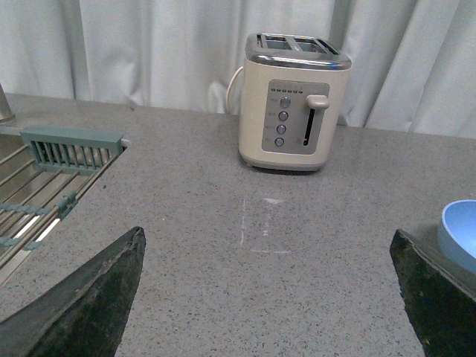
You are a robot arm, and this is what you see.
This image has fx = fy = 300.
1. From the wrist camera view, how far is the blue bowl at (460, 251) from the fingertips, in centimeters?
30.3 centimeters
